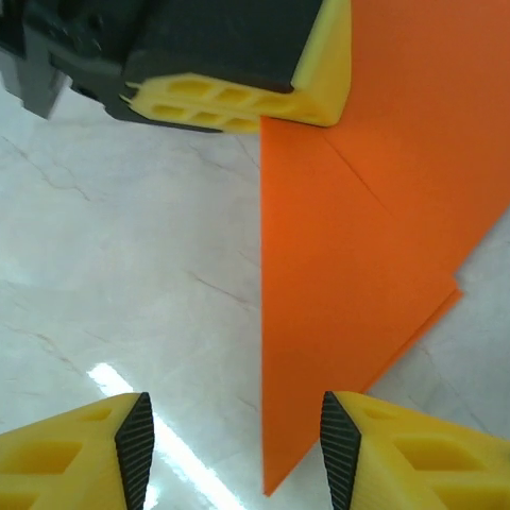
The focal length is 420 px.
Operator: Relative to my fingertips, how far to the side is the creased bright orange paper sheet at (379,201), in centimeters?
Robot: right 4.9
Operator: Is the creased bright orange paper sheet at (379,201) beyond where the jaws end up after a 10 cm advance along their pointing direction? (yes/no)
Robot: no
